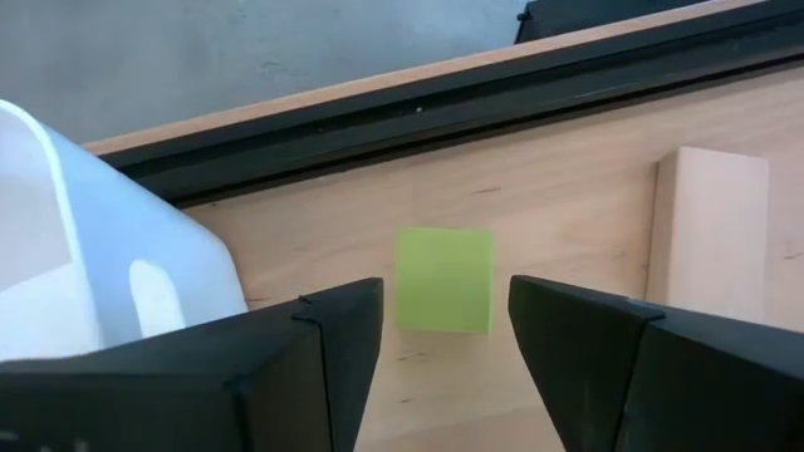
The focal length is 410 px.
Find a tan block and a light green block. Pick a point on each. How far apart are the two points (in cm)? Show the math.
Tan block: pixel (710, 232), depth ≈ 13.7 cm
Light green block: pixel (442, 279), depth ≈ 11.8 cm
Offset across the image ≈ 9.4 cm
Depth offset = 13.7 - 11.8 = 1.9 cm
Total distance = √(offset across the image² + depth offset²) = √(9.4² + 1.9²) = 9.6 cm
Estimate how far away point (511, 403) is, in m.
0.135
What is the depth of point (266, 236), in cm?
14.8
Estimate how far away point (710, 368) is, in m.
0.052
